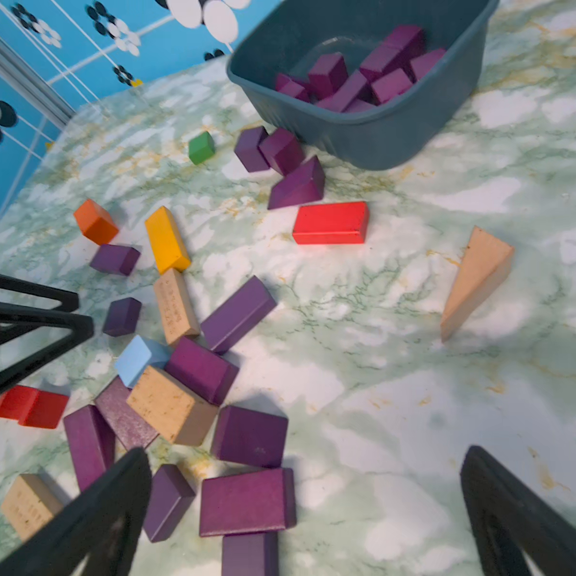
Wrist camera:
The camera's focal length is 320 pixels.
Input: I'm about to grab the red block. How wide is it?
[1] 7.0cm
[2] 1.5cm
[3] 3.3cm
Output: 3
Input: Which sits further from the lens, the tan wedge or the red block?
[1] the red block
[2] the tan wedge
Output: 1
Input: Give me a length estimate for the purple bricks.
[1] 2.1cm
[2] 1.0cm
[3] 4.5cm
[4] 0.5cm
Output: 3
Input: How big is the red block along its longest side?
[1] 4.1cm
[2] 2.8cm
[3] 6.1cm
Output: 3
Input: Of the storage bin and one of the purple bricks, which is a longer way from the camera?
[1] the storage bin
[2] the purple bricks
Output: 1
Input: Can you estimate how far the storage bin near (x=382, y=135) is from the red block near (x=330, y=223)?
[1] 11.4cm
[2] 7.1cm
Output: 2
